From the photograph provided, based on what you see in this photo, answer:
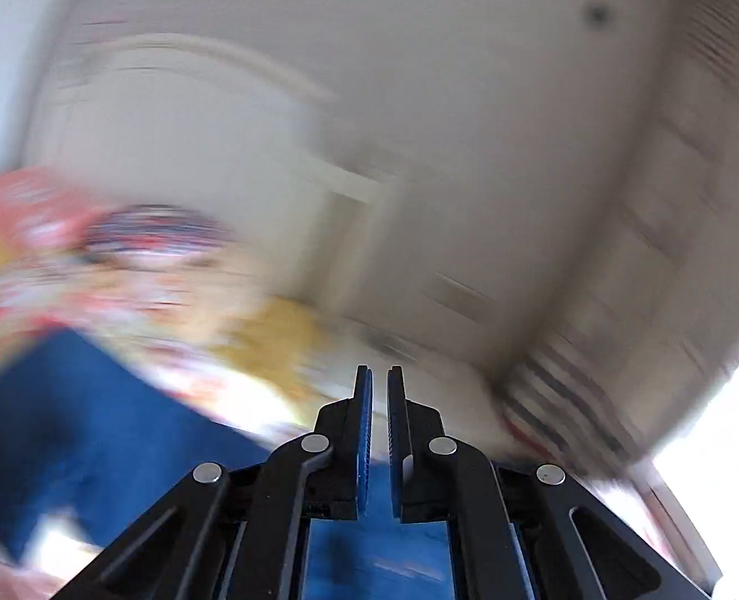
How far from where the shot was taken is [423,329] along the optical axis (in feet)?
3.71

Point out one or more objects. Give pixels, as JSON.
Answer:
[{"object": "jacket", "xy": [87, 427]}]

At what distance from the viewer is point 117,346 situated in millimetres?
292

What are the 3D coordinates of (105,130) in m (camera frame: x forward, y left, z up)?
(0.841, 0.947, 0.595)

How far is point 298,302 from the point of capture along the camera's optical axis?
41.45 inches

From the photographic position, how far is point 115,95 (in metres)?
0.80

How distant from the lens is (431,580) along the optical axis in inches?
9.52

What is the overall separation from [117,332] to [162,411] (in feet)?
0.39

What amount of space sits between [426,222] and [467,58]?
21.76 inches

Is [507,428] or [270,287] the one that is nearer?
[507,428]

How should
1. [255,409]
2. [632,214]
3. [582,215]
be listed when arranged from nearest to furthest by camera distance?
[255,409], [632,214], [582,215]

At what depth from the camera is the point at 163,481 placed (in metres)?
0.21

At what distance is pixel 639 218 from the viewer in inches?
29.32

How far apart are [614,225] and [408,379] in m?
0.77

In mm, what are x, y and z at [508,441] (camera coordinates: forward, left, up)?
(872, -394, -408)

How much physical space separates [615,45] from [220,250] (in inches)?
59.99

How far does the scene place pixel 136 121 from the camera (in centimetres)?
84.1

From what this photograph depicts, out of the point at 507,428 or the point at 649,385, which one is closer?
the point at 649,385
